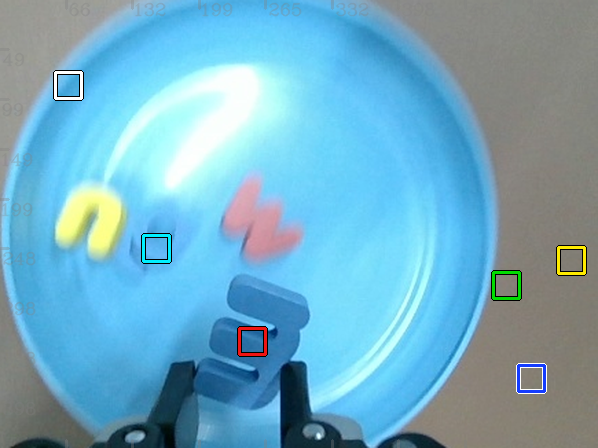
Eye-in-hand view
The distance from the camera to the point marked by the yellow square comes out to 27.6 cm.
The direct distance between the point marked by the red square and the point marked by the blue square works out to 18.5 cm.
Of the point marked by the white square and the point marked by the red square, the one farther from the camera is the point marked by the white square.
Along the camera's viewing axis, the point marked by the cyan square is 21.6 cm out.
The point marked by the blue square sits 27.4 cm from the camera.
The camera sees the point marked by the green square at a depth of 26.7 cm.
